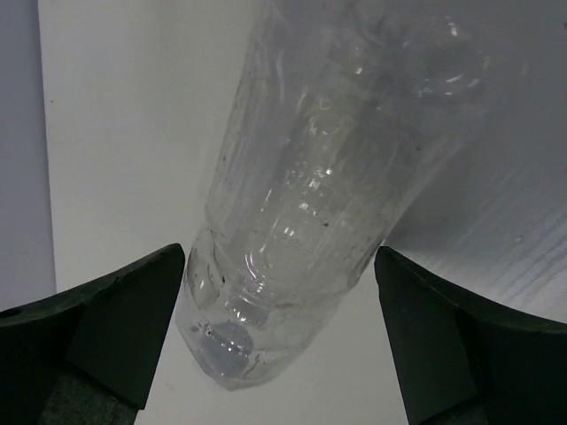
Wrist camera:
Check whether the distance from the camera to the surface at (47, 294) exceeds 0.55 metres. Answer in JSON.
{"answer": false}
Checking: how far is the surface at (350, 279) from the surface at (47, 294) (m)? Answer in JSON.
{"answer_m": 0.287}
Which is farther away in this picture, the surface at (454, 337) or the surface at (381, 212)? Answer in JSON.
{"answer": "surface at (381, 212)"}
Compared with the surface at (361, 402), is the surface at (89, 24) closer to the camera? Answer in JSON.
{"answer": true}
